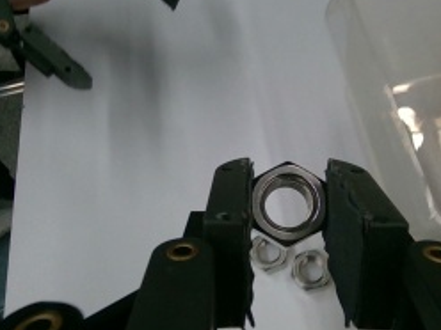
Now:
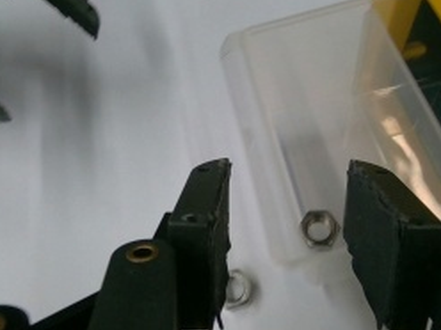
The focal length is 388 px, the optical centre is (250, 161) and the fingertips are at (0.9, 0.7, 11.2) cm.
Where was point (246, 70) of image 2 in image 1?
[353, 35]
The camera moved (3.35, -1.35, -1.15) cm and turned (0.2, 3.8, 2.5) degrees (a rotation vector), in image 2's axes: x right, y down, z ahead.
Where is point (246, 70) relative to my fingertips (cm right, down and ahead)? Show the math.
Same point in image 1: (353, 35)
Lens distortion: small
With the camera's turn undone = (353, 35) rotated by (-0.2, -3.8, -2.5) degrees = (320, 35)
Disparity in x = 320 − 246 = 74 px
Pixels from centre = 320 − 250 = 70 px
Depth = (focal length × move right − pixels from centre × move ahead) ÷ disparity = (388 × 3.35 − 70 × (-1.15)) ÷ 74 = (1299.8 − (-80.5)) ÷ 74 = 1380.3 ÷ 74 = 18.7 cm
Right of the camera = (x − centre x) × depth ÷ focal length = (246 − 250) × 18.7 ÷ 388 = -0.2 cm
Down from the camera = (y − centre y) × depth ÷ focal length = (70 − 161) × 18.7 ÷ 388 = -4.4 cm
Offset = (right, down, depth) − fingertips = (-0.2, -4.4, 18.7) − (0.9, 0.7, 11.2) = (-1.1, -5.1, 7.5) cm
If I closed now, would that point be between the fingertips? no
